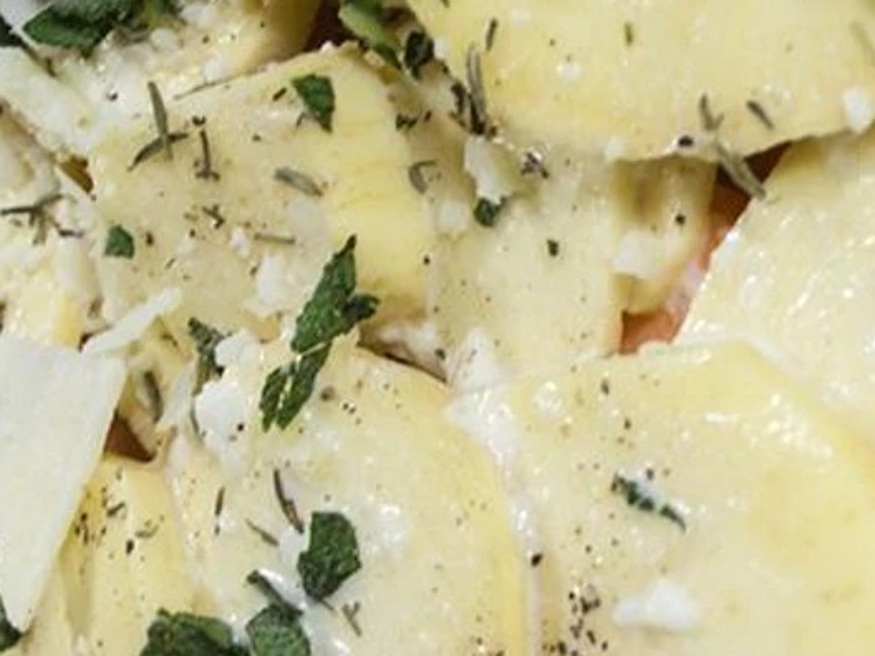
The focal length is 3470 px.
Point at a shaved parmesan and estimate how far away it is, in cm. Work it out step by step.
Location: (37, 458)
Endpoints: (14, 620), (57, 350)
Size in the image = √((57 − 14)² + (620 − 350)²) = 273 px
Real size ≈ 2.3 cm
Depth = focal length × real size / size in the image = 3470 × 2.3 / 273 = 29.2 cm
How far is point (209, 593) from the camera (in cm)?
28.6
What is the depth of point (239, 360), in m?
0.28
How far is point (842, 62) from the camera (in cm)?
25.6
